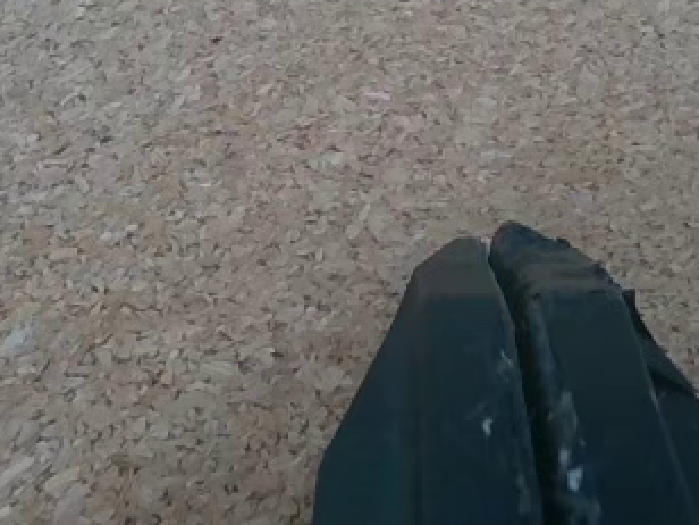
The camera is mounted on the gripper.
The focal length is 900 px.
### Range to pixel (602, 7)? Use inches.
Estimated at 5.6 inches.

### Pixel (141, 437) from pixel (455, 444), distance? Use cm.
4.8 centimeters or so.

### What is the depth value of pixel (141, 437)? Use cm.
10.0 centimeters, roughly.

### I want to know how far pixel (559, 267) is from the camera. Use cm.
Close to 8.4 centimeters.

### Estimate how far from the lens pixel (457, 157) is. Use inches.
Close to 4.9 inches.

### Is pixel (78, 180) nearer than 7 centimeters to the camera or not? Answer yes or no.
no

